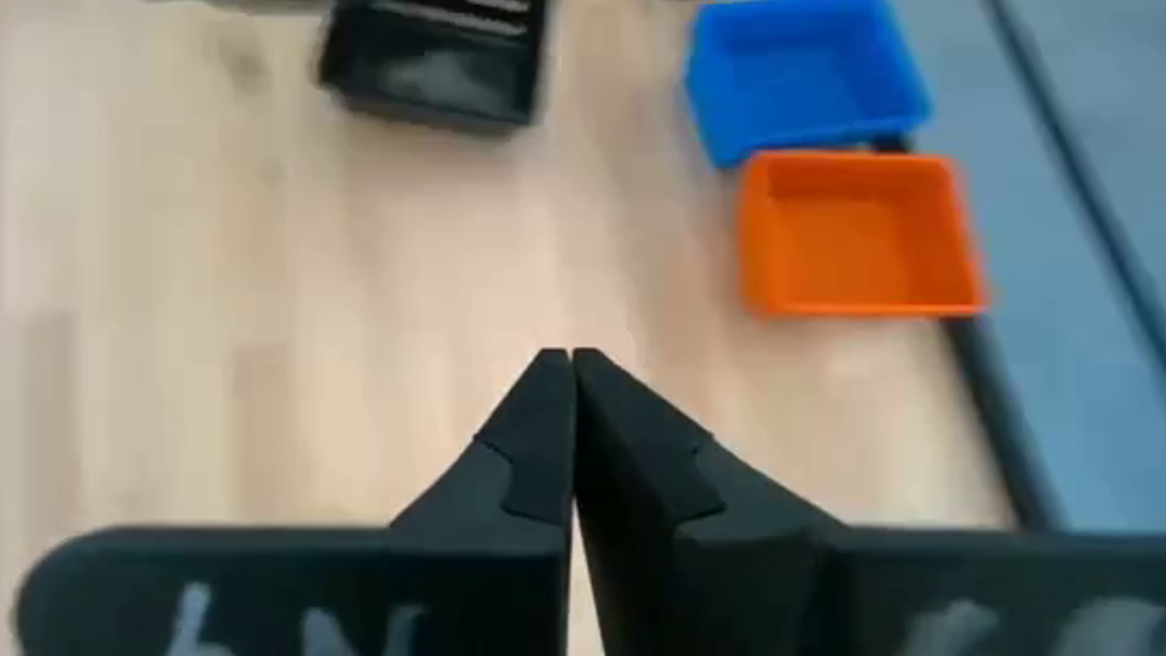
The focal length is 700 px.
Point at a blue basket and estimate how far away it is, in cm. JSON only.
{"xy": [804, 80], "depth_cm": 57.5}
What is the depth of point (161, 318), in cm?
46.5
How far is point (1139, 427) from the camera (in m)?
1.469
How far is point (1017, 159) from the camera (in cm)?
162.8
